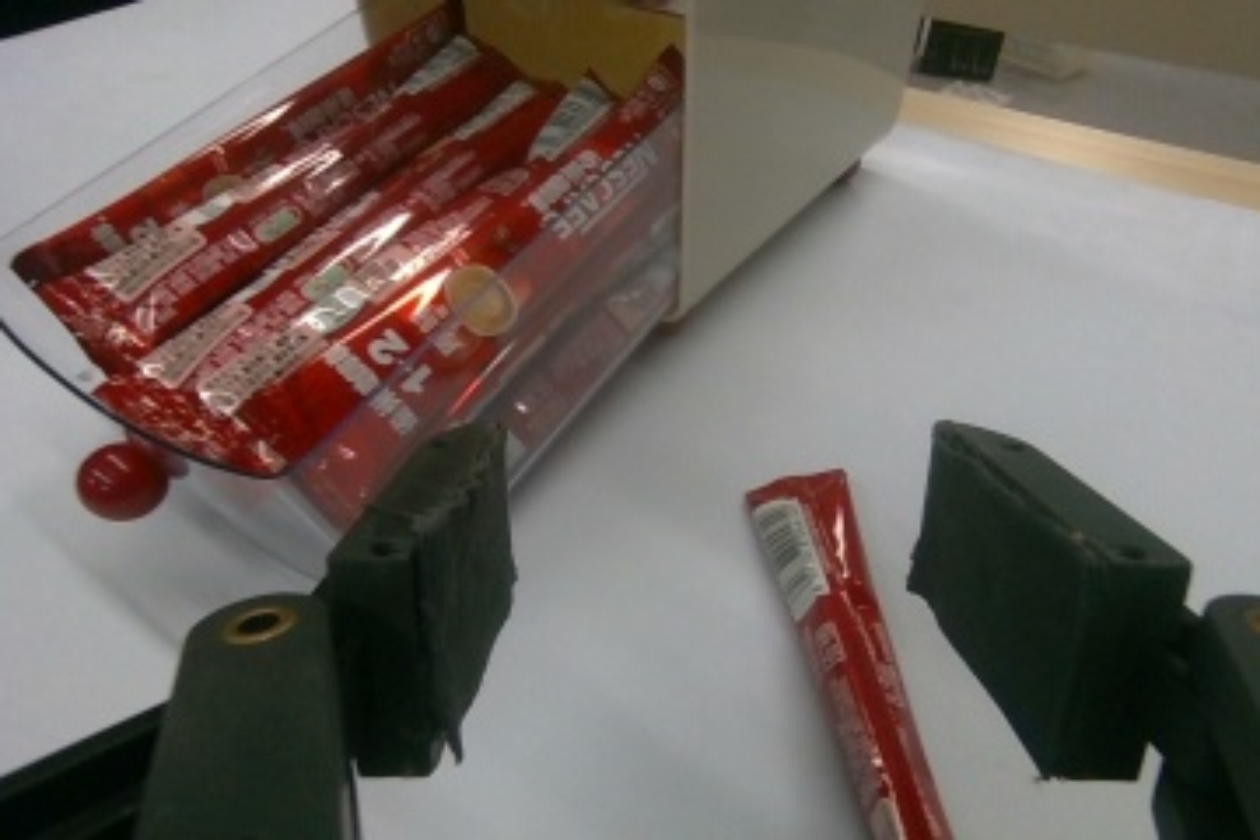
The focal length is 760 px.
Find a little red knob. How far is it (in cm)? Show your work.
Position in the image: (120, 477)
Endpoints: (122, 442), (122, 519)
Size in the image = 519 − 442 = 77 px
Real size ≈ 1.7 cm
Distance from the camera = focal length × real size / size in the image = 760 × 1.7 / 77 = 16.8 cm
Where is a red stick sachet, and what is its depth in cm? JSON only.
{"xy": [803, 519], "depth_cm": 18.3}
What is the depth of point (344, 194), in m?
0.210
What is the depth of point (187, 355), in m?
0.168
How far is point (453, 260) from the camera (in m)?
0.162
